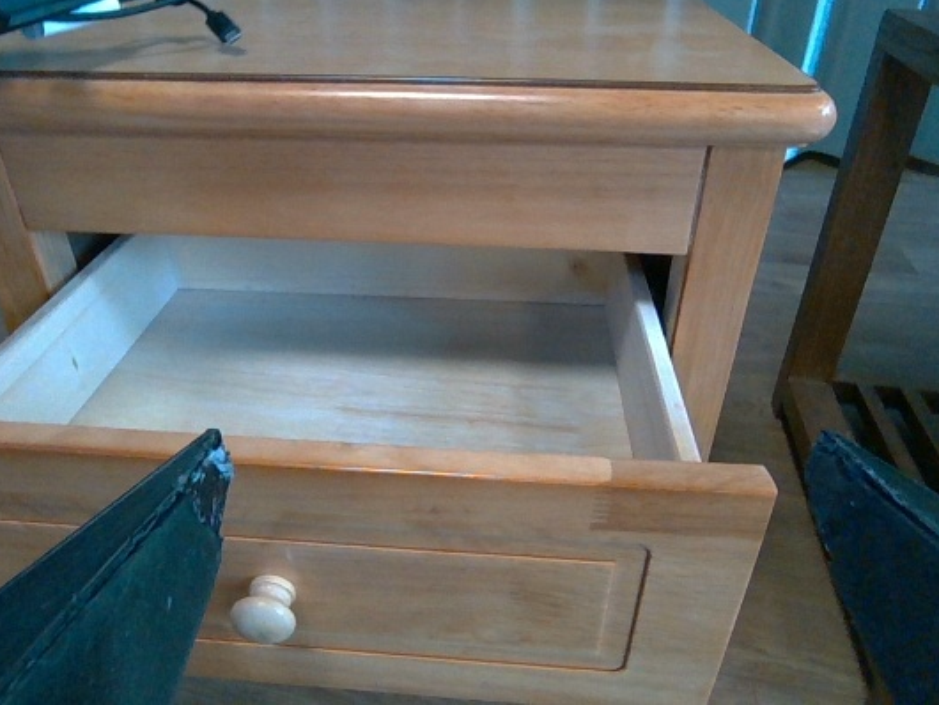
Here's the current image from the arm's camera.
The knob sideways from the fingers: how far? Measure in metres. Tell me briefly.
=> Roughly 0.078 m to the left.
tool tip to the drawer located at column 491, row 511, distance please
Measure in metres. Tell me briefly.
=> About 0.160 m from the drawer located at column 491, row 511.
